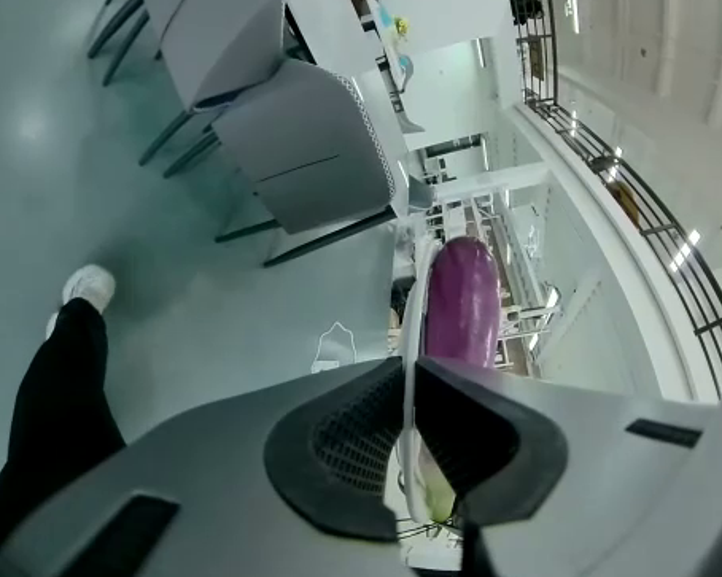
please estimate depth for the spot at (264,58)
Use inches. 12.6 inches
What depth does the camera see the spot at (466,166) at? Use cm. 555.7 centimetres
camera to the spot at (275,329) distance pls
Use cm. 124.3 centimetres
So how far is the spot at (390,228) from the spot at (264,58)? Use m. 3.038 metres
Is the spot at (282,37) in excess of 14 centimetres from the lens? yes
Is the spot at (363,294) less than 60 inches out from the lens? no
